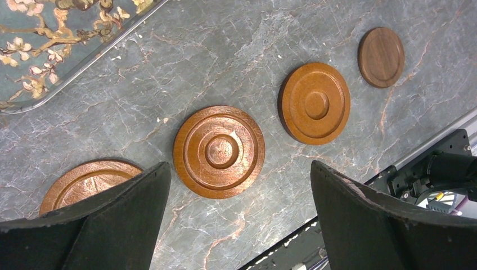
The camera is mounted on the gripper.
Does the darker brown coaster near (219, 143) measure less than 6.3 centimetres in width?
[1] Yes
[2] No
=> [2] No
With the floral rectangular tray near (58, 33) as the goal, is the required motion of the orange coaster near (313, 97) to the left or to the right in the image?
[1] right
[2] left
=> [2] left
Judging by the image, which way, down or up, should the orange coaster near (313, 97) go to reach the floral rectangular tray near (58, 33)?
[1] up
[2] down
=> [1] up
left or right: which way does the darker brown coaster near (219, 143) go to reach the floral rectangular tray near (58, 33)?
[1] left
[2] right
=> [1] left
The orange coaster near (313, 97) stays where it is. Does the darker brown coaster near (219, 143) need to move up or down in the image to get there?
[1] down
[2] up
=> [2] up
